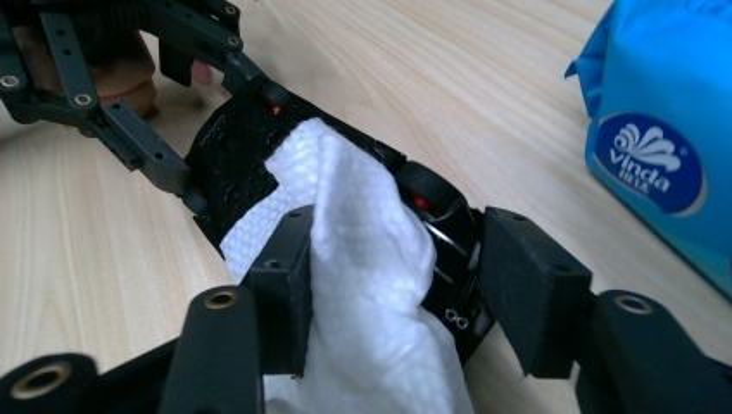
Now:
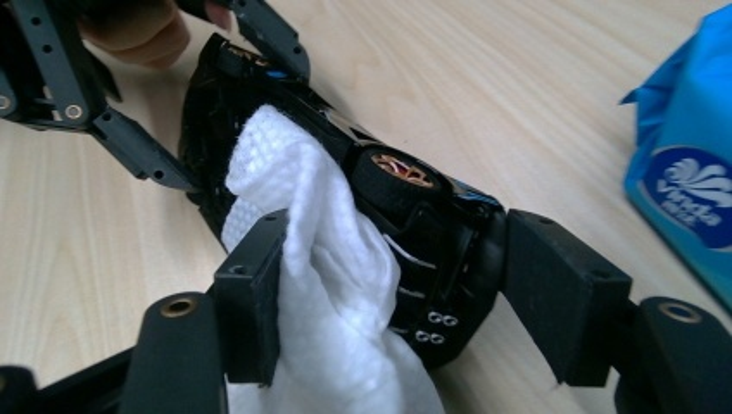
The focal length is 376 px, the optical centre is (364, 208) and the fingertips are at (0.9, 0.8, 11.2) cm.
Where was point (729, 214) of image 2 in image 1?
[678, 177]
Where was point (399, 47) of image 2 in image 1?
[354, 54]
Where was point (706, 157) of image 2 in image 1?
[645, 121]
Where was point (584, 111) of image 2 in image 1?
[540, 88]
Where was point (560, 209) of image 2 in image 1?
[523, 193]
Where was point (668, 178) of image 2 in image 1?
[618, 147]
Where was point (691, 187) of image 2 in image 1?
[639, 153]
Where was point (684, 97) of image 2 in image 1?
[614, 63]
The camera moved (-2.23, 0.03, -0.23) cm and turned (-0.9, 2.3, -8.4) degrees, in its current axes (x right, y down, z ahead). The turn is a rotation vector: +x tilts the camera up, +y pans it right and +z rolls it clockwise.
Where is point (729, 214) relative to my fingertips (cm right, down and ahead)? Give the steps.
Same point in image 1: (678, 177)
Lens distortion: small
Without the rotation = (678, 177) rotated by (0.9, -2.3, 8.4) degrees = (655, 216)
Disparity in x = 655 - 729 = -74 px
Pixels from centre = 655 - 364 = 291 px
Depth = (focal length · move right - pixels from centre · move ahead) / disparity = (376 · (-2.23) - 291 · (-0.23)) / (-74) = (-838.48 - (-66.93)) / (-74) = -771.55 / (-74) = 10.4 cm
Right of the camera = (x - centre x) · depth / focal length = (729 - 364) · 10.4 / 376 = 10.1 cm
Down from the camera = (y - centre y) · depth / focal length = (214 - 208) · 10.4 / 376 = 0.2 cm
From the fingertips = (right, down, depth) - fingertips = (10.1, 0.2, 10.4) - (0.9, 0.8, 11.2) = (9.2, -0.6, -0.8) cm
Between the fingers? no
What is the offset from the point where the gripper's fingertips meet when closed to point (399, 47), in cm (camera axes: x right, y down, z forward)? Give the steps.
Same point in image 1: (354, 54)
Lens distortion: small
Without the rotation = (354, 54) rotated by (0.9, -2.3, 8.4) degrees = (362, 46)
Disparity in x = 362 - 399 = -37 px
Pixels from centre = 362 - 364 = -2 px
Depth = (focal length · move right - pixels from centre · move ahead) / disparity = (376 · (-2.23) - (-2) · (-0.23)) / (-37) = (-838.48 - 0.46) / (-37) = -838.94 / (-37) = 22.7 cm
Right of the camera = (x - centre x) · depth / focal length = (399 - 364) · 22.7 / 376 = 2.1 cm
Down from the camera = (y - centre y) · depth / focal length = (47 - 208) · 22.7 / 376 = -9.7 cm
From the fingertips = (right, down, depth) - fingertips = (2.1, -9.7, 22.7) - (0.9, 0.8, 11.2) = (1.2, -10.5, 11.5) cm
Between the fingers? no
